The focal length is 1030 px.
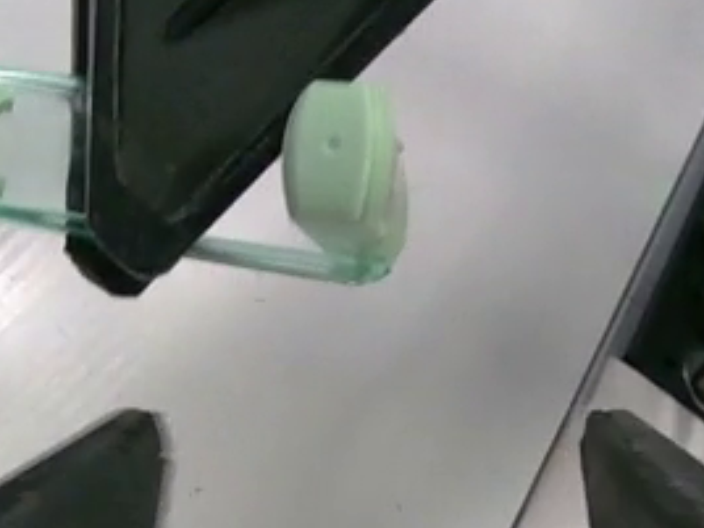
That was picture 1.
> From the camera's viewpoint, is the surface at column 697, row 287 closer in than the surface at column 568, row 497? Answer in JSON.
{"result": false}
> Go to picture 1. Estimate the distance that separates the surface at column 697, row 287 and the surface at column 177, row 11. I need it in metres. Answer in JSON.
{"result_m": 0.328}
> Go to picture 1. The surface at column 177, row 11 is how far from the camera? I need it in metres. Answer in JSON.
{"result_m": 0.151}
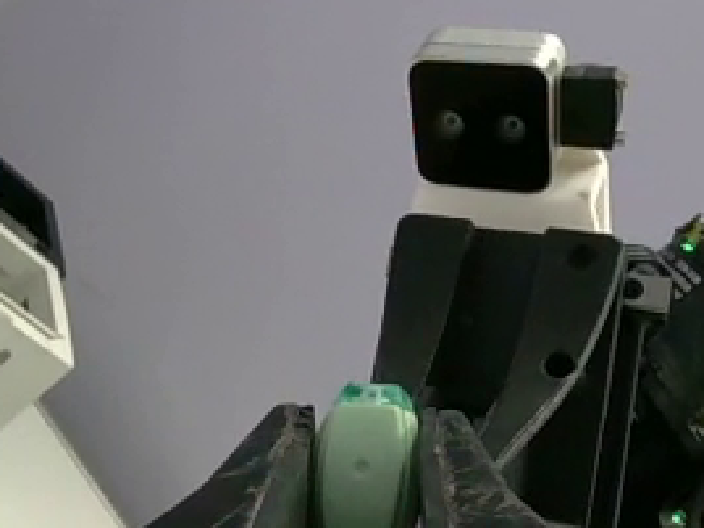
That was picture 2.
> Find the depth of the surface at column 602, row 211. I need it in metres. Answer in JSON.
{"result_m": 0.310}
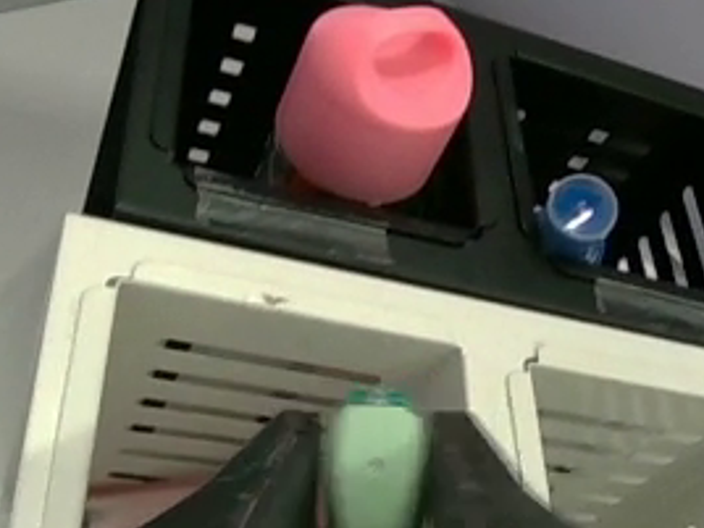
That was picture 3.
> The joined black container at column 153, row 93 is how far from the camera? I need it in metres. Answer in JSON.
{"result_m": 0.230}
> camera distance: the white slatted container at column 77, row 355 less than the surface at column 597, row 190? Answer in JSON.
{"result": true}
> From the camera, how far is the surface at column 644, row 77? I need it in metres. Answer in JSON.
{"result_m": 0.305}
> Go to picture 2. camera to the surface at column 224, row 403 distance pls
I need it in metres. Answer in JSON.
{"result_m": 0.825}
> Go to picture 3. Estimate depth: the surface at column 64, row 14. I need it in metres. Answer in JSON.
{"result_m": 0.420}
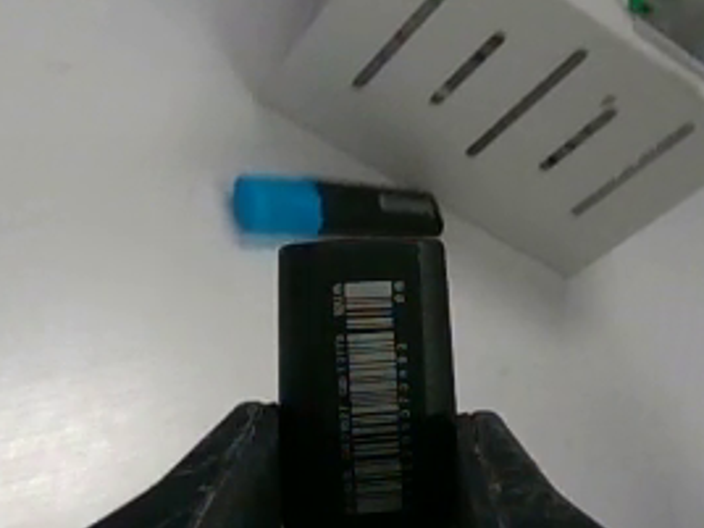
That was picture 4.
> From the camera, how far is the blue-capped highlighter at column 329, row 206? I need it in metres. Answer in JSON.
{"result_m": 0.434}
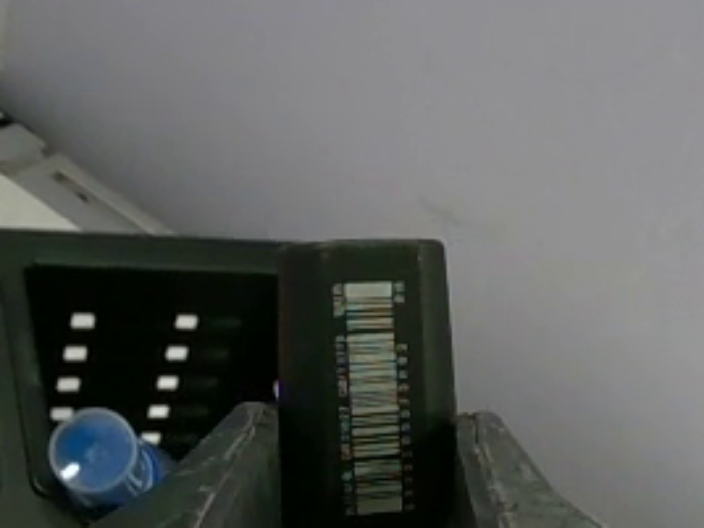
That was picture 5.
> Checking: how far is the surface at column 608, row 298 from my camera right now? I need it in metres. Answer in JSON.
{"result_m": 0.429}
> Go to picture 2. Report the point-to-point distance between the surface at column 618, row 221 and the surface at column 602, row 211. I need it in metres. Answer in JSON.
{"result_m": 0.491}
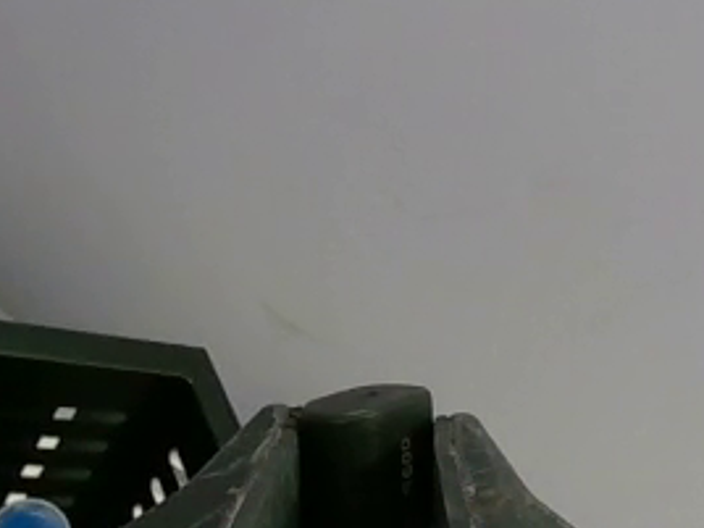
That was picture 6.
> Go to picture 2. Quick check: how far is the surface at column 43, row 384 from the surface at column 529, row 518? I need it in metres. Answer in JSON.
{"result_m": 0.485}
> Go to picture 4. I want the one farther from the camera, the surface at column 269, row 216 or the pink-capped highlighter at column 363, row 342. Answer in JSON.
{"result": "surface at column 269, row 216"}
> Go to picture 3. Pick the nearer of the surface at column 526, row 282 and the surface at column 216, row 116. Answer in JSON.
{"result": "surface at column 526, row 282"}
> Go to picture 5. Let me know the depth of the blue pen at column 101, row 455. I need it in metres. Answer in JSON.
{"result_m": 0.203}
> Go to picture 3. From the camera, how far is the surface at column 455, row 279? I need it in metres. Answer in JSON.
{"result_m": 0.228}
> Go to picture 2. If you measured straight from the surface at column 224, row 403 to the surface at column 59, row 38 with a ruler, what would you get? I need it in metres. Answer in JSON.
{"result_m": 0.356}
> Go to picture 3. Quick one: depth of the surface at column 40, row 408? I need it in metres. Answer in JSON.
{"result_m": 0.173}
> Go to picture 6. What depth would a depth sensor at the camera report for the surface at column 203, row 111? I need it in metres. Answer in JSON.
{"result_m": 0.466}
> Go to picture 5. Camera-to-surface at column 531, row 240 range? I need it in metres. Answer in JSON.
{"result_m": 0.437}
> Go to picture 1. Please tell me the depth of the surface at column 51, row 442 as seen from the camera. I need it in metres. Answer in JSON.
{"result_m": 0.297}
